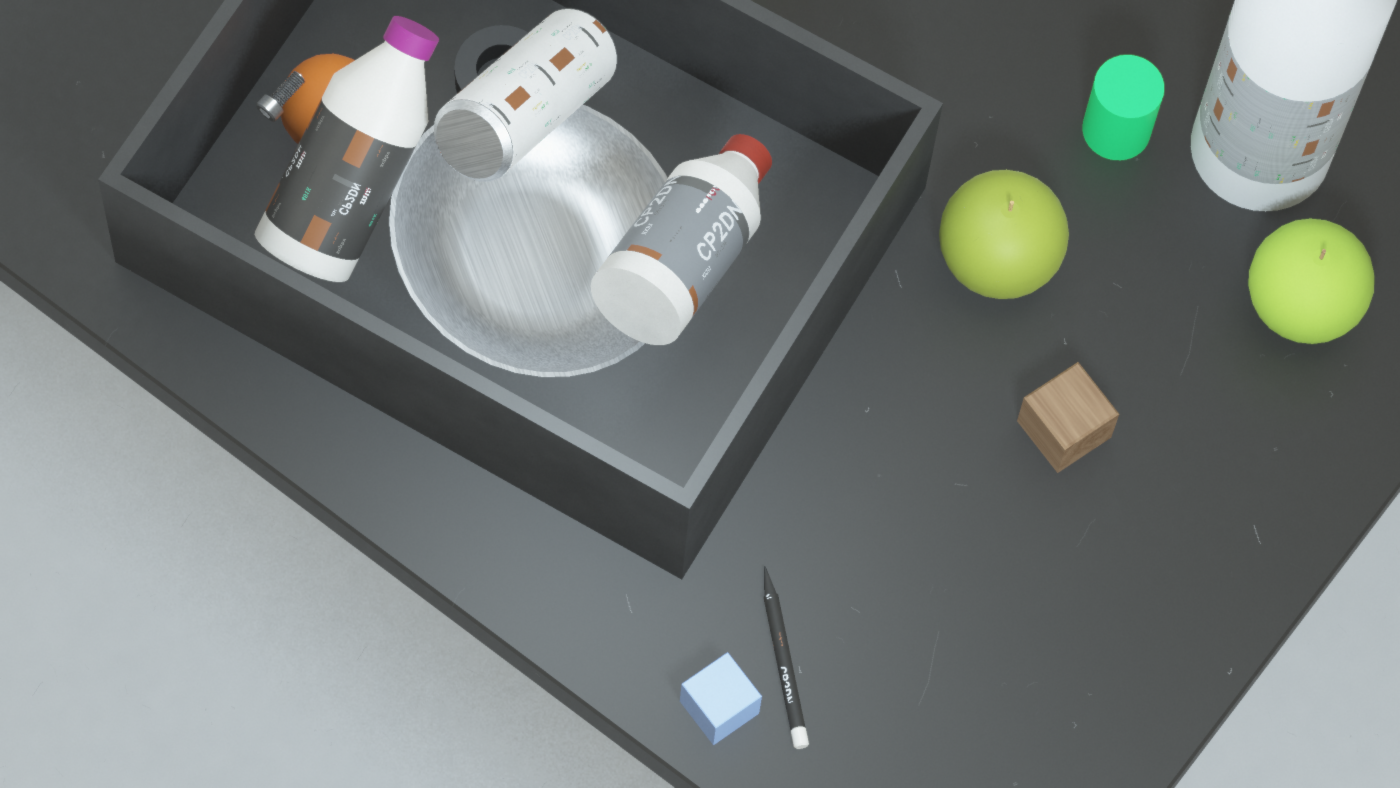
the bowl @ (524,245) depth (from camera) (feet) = 8.6
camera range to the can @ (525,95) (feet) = 8.4
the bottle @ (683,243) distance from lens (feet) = 8.3
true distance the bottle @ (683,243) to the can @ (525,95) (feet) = 0.4
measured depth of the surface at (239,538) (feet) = 11.2
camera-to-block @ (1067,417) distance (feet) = 8.6
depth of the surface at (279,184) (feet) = 8.5
